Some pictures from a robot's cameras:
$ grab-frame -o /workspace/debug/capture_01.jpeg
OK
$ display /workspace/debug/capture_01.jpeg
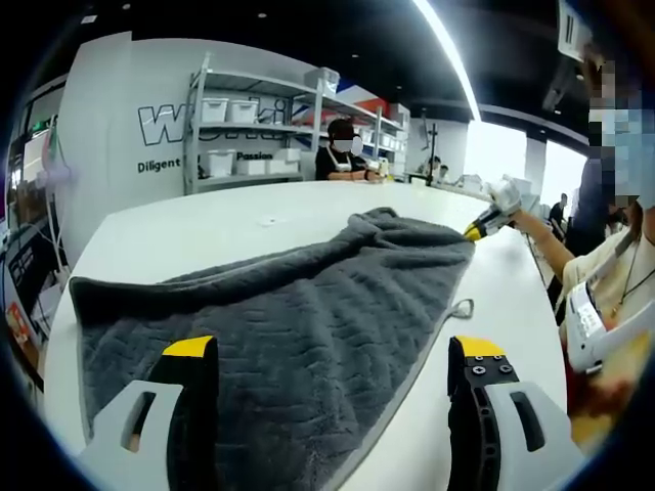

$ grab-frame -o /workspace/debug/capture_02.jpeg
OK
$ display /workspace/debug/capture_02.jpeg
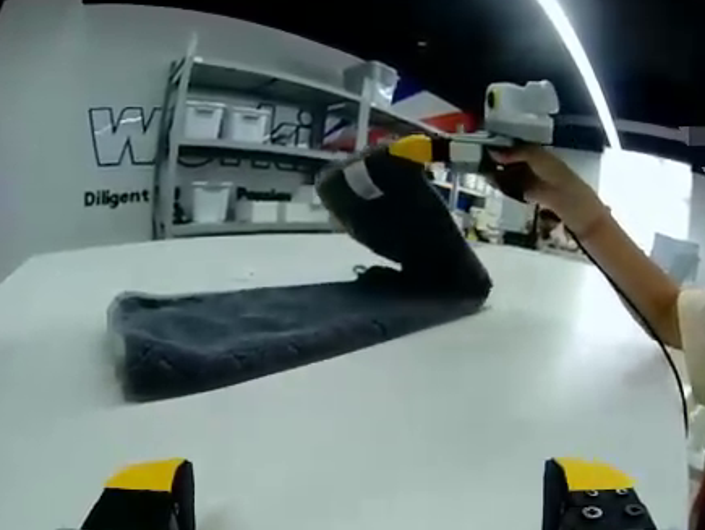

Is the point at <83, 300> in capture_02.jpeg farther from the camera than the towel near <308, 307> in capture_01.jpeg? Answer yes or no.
Yes.
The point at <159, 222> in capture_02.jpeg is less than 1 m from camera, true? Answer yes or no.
No.
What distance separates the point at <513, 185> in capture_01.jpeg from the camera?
0.3 m.
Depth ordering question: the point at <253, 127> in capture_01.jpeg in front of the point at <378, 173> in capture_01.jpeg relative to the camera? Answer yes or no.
No.
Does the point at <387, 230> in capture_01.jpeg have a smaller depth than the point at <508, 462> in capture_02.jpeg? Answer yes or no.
No.
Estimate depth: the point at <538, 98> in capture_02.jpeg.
0.3 m.
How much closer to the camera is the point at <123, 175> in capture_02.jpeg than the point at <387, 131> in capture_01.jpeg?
2.5 m.
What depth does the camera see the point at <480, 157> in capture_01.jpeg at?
4.4 m.
